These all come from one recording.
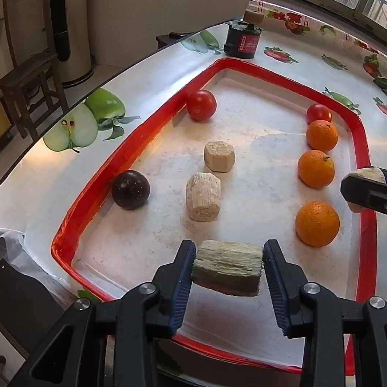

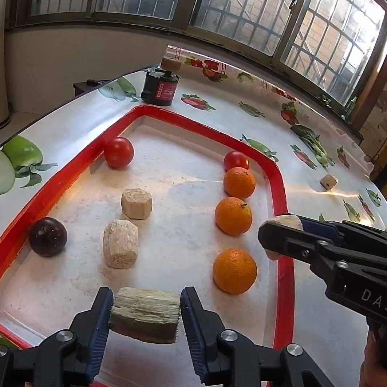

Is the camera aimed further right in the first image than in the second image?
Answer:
no
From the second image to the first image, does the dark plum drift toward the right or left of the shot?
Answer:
right
